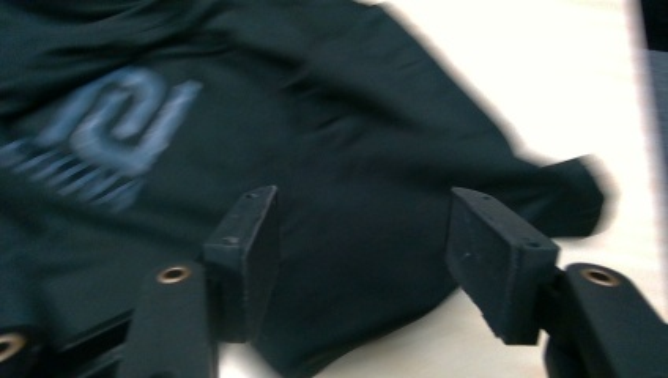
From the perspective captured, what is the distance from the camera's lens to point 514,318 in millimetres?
71

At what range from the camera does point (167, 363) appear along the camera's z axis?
5.1 centimetres

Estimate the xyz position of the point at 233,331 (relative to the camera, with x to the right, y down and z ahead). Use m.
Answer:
(-0.021, 0.030, 0.073)

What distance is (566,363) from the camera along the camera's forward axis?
0.067 m

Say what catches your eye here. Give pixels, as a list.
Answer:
- logo [109, 134]
- dark cloth [355, 118]

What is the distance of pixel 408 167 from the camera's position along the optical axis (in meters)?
0.186

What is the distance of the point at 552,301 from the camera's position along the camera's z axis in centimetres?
6.7

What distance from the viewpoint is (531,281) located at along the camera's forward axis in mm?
69

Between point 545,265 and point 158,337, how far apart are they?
72 millimetres

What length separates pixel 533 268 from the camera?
0.068 m

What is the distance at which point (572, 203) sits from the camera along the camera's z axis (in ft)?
0.632

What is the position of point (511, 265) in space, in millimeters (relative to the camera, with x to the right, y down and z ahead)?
(36, 16, 69)
